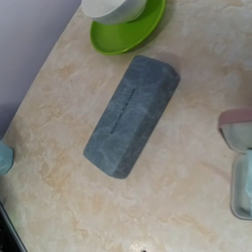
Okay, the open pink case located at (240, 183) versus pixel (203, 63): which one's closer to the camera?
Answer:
The open pink case located at (240, 183)
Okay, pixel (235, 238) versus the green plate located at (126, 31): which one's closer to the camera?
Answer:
Pixel (235, 238)
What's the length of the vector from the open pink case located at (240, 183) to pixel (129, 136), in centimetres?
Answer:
14.0 centimetres
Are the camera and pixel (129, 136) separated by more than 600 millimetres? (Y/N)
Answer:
N
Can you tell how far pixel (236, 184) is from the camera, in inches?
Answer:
10.5 inches
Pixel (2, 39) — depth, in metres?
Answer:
0.523 metres
